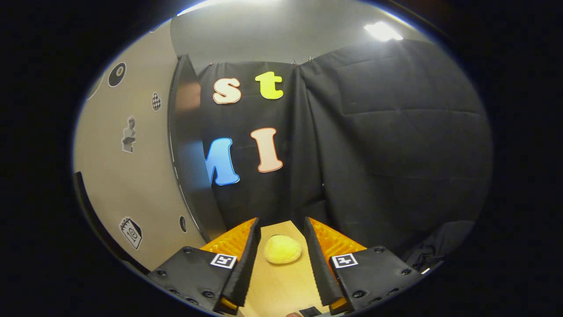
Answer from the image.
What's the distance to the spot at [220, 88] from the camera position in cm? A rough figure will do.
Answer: 72 cm
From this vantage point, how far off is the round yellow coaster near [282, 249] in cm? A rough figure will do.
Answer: 47 cm
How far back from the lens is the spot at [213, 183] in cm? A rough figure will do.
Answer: 72 cm
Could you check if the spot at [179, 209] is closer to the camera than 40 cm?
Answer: yes
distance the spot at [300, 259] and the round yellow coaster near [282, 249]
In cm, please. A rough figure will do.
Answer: 12 cm
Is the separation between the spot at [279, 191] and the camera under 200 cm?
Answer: yes
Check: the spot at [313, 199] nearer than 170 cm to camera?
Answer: yes
